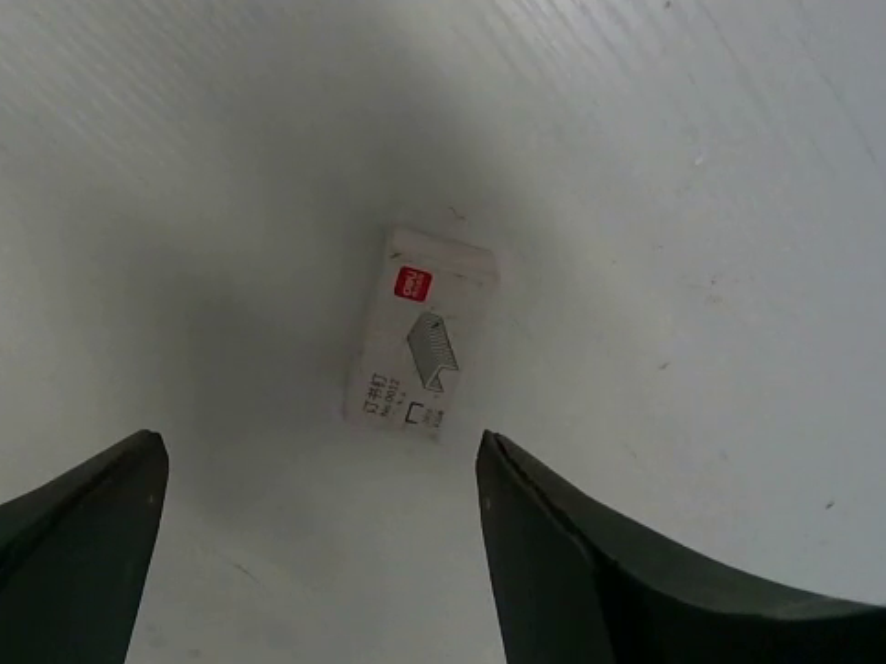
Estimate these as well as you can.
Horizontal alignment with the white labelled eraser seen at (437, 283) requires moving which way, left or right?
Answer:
right
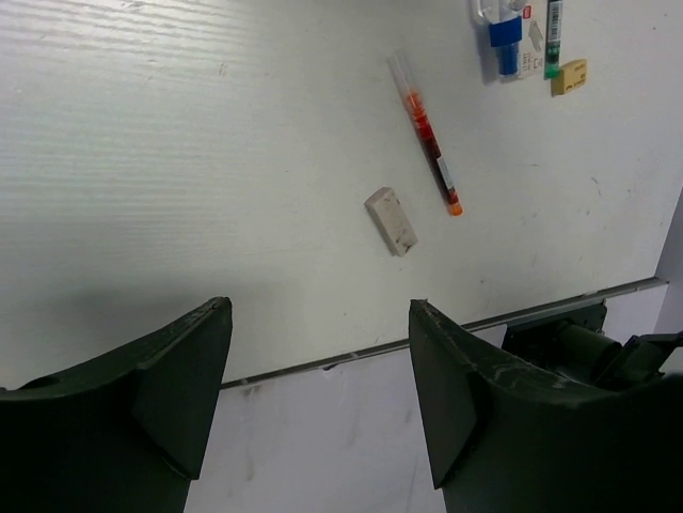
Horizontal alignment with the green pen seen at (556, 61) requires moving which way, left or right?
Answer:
right
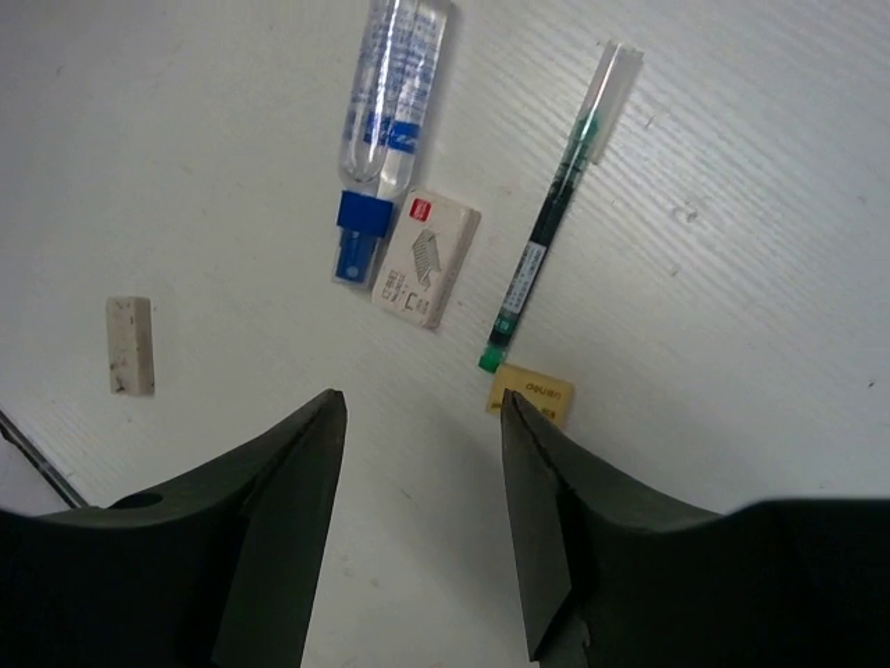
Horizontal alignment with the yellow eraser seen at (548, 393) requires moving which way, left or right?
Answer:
right
